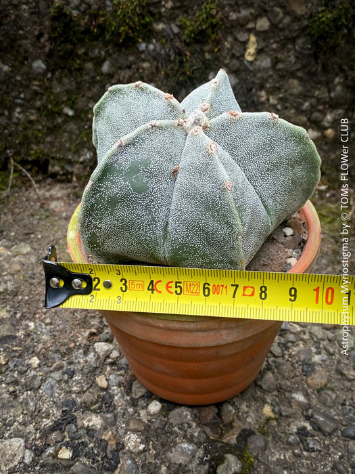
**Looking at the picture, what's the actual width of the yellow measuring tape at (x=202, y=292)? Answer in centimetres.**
1.5 cm

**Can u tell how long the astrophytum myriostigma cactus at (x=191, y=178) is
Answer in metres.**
0.083 m

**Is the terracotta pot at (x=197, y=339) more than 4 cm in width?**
yes

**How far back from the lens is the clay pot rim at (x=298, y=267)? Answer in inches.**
10.1 in

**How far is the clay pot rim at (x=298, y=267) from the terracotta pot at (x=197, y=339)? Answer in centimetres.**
4.6 cm

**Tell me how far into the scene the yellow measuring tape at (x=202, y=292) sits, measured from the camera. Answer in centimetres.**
24.3 cm

